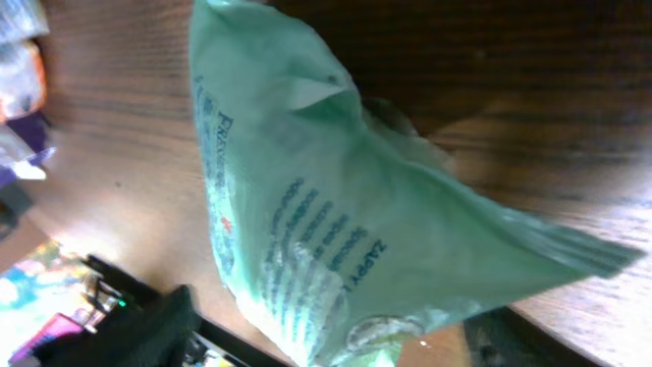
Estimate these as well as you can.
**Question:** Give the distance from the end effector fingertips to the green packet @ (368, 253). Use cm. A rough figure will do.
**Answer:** Around 5 cm to the green packet @ (368, 253).

